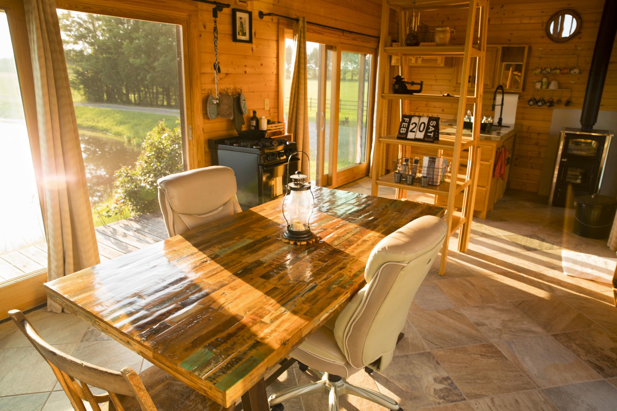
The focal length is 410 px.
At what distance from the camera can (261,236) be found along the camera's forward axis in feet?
6.95

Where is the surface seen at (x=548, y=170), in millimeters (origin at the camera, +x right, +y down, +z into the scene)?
(3497, -504, 6012)

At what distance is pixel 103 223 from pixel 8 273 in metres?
0.74

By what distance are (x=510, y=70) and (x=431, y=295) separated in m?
4.28

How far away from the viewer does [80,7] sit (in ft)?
9.04

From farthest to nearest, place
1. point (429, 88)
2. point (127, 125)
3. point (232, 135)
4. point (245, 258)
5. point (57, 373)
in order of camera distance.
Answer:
point (429, 88) > point (232, 135) > point (127, 125) > point (245, 258) > point (57, 373)

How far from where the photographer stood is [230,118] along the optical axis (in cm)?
402

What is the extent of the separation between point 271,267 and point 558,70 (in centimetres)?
566

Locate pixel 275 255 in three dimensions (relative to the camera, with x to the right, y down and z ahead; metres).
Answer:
(-0.15, 0.23, 1.90)

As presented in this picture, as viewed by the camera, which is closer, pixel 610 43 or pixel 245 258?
pixel 245 258

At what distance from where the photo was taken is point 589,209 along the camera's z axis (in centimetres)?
433

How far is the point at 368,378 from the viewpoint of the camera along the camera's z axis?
230cm

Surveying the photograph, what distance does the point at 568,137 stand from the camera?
5125 mm

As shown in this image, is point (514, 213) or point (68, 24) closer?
point (68, 24)

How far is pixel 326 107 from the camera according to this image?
225 inches

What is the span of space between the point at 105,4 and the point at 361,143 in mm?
4491

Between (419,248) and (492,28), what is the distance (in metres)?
5.91

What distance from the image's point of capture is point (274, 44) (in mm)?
4492

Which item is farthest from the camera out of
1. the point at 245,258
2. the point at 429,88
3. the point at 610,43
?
the point at 429,88

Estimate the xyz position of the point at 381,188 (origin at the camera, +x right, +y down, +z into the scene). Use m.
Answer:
(1.07, -0.25, 6.07)

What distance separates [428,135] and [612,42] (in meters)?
3.44

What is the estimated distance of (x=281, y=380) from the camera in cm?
227

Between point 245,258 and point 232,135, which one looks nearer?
point 245,258
